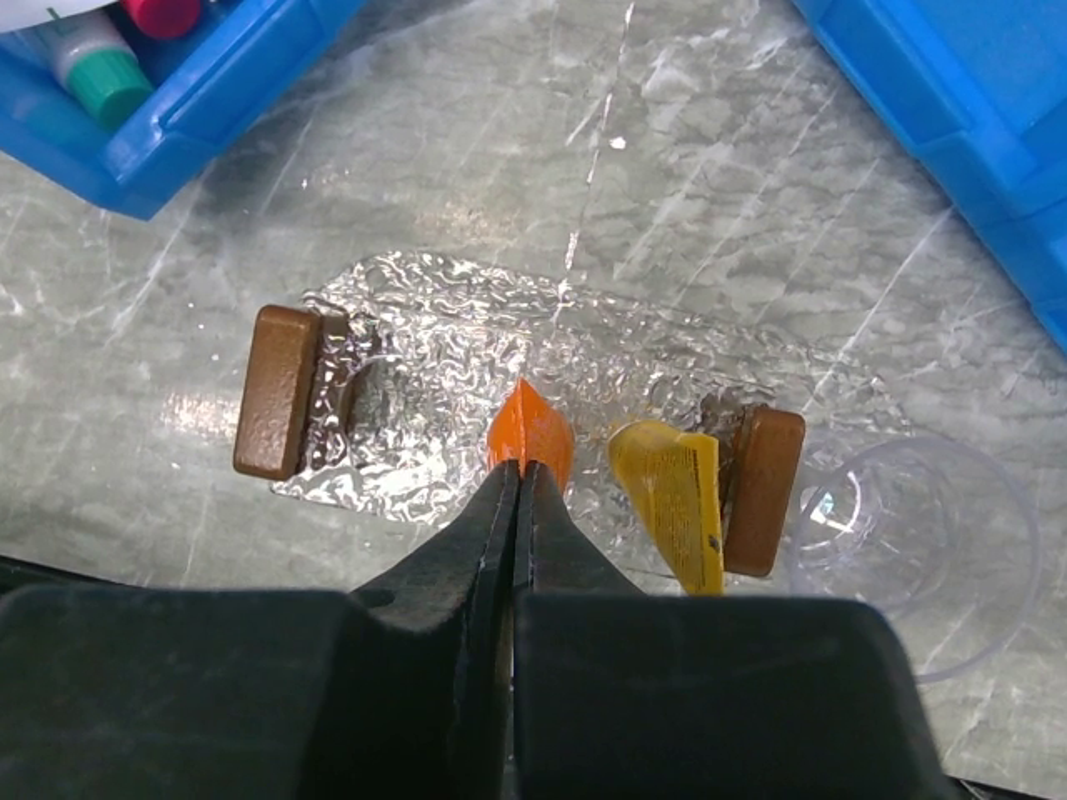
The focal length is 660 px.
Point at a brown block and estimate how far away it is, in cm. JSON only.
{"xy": [279, 375], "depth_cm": 22.1}
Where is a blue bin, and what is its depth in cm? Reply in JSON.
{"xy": [220, 75], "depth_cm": 24.1}
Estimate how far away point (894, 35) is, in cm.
23.9
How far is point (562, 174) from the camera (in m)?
0.295
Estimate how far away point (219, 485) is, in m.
0.308
